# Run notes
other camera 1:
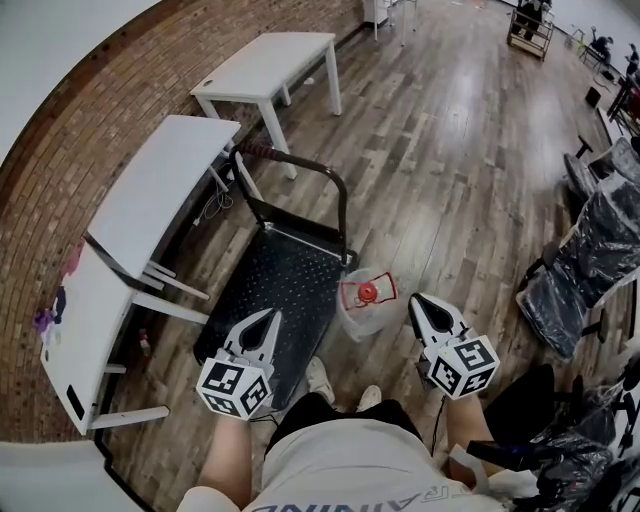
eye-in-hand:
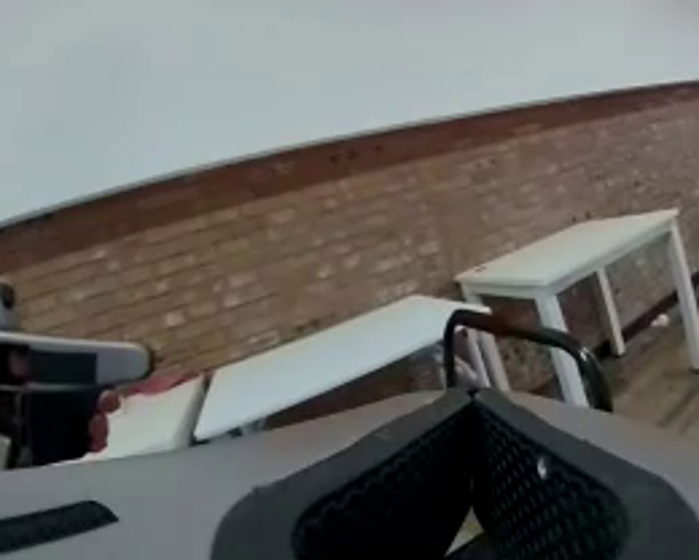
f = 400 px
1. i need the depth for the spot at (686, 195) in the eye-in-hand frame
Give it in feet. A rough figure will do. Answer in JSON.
{"result_ft": 7}
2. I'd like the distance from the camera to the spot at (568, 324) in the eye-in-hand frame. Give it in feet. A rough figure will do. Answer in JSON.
{"result_ft": 6}
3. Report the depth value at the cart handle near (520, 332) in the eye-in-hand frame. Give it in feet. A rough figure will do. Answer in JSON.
{"result_ft": 2}
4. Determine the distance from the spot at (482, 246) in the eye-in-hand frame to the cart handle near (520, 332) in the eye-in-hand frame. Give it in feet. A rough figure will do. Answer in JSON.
{"result_ft": 4}
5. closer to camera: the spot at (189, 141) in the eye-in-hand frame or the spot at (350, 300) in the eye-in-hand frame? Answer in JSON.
{"result": "spot at (189, 141) in the eye-in-hand frame"}
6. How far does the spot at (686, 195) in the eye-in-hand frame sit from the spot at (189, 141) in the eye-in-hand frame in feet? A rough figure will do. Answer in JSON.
{"result_ft": 9}
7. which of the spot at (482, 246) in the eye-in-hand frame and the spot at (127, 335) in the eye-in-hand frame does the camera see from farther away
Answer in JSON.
{"result": "spot at (482, 246) in the eye-in-hand frame"}
